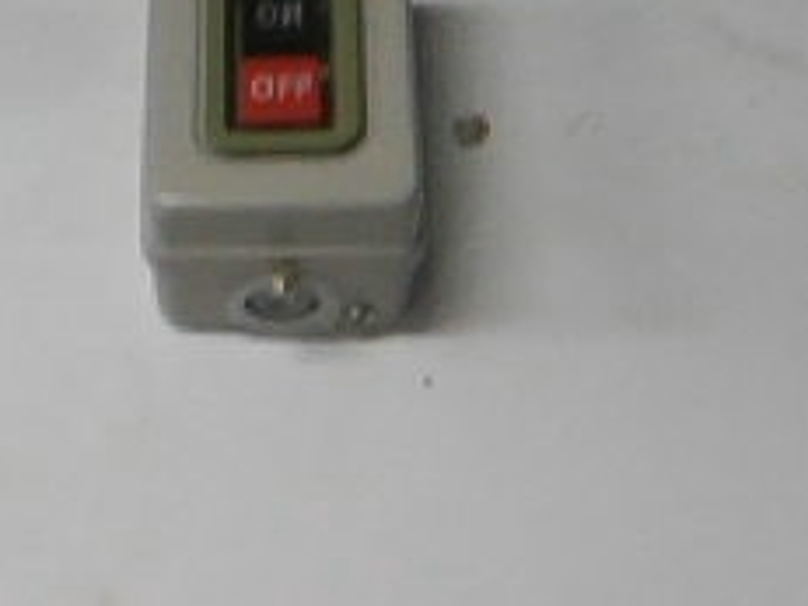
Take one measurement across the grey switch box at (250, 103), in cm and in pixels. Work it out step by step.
Actual span ≈ 5.6 cm
Opposite edges: (148, 103), (414, 103)
Apparent span = 414 − 148 = 266 px
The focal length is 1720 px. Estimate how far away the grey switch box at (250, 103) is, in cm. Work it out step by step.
Depth = focal length × actual span ÷ apparent span = 1720 × 5.6 ÷ 266 = 36.2 cm
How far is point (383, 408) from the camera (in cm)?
38.0
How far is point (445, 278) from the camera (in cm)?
39.8
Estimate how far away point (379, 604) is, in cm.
35.5
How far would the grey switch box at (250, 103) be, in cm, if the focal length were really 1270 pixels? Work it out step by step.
Depth = focal length × actual span ÷ apparent span = 1270 × 5.6 ÷ 266 = 26.7 cm
